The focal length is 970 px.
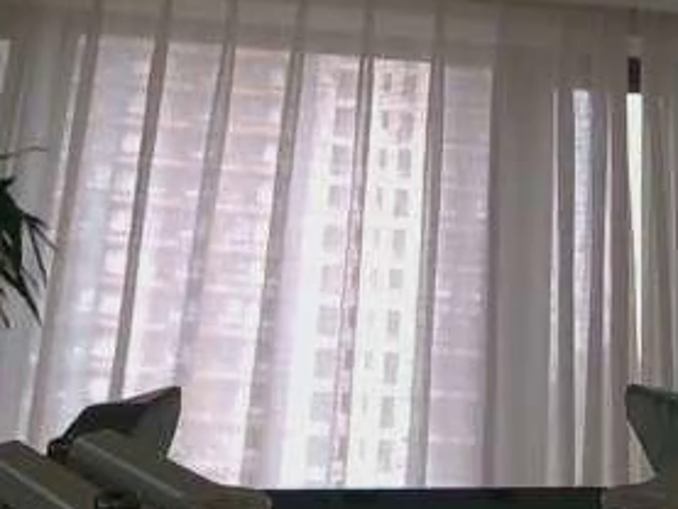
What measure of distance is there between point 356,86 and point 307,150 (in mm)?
221

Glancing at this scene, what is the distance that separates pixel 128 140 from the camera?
8.257ft

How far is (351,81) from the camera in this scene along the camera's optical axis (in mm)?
2566

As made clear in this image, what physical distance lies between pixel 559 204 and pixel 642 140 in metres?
0.312

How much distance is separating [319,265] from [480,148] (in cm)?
53.3

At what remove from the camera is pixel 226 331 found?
7.976 feet

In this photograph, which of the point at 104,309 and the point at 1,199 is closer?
the point at 1,199

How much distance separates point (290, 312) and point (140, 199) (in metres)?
0.480

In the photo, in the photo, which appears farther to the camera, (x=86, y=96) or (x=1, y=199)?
(x=86, y=96)

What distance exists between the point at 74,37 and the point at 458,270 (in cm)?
120.2

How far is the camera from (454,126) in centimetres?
255.5

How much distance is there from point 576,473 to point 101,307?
48.73 inches

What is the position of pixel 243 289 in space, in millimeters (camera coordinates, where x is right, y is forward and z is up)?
(-239, 2452, -85)

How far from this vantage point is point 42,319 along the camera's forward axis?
95.28 inches

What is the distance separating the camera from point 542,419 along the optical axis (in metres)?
2.423

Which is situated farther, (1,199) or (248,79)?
(248,79)

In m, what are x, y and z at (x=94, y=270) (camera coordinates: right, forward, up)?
(-0.616, 2.455, -0.036)

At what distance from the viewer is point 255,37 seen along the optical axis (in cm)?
258.0

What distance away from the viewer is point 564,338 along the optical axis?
2461mm

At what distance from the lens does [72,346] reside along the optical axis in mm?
2418

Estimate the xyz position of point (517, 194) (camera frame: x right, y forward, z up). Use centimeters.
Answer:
(47.1, 252.7, 16.1)
